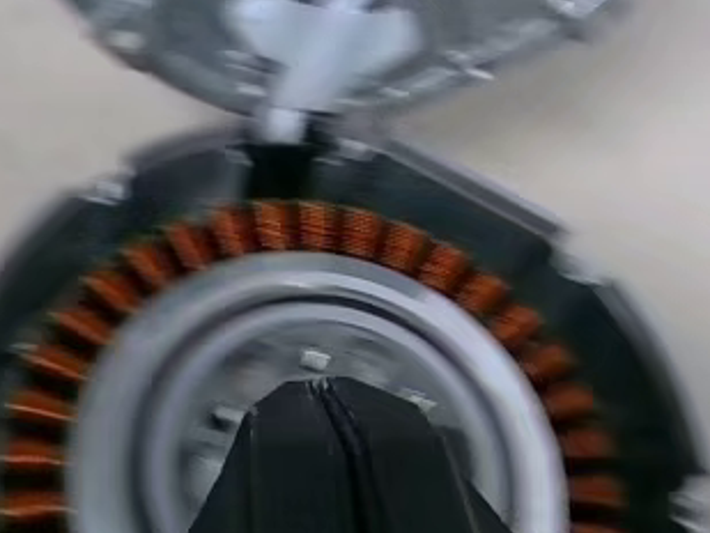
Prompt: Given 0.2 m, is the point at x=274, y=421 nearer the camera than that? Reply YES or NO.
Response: YES

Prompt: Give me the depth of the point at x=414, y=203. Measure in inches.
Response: Roughly 5.1 in

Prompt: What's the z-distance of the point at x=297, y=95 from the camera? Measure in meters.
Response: Roughly 0.120 m

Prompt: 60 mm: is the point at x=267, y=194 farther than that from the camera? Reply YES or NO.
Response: YES

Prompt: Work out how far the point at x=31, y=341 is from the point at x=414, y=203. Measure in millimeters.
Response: Roughly 56 mm

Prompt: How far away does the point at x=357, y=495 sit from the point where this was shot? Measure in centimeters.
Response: Roughly 7.0 cm

